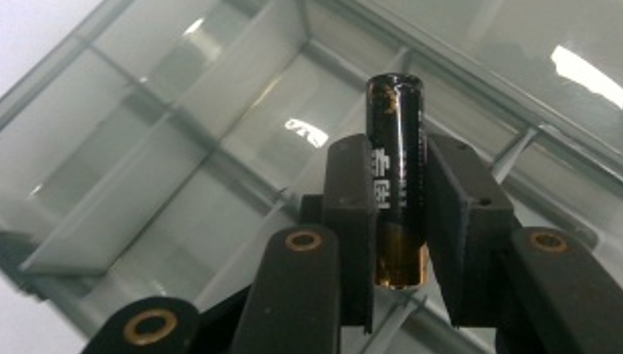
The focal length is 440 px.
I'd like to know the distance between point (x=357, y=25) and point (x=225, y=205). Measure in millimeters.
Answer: 86 millimetres
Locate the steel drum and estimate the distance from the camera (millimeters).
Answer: The camera can't see the steel drum from here.
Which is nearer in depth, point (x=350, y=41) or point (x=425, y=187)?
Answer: Point (x=425, y=187)
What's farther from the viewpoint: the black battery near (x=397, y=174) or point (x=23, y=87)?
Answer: Point (x=23, y=87)
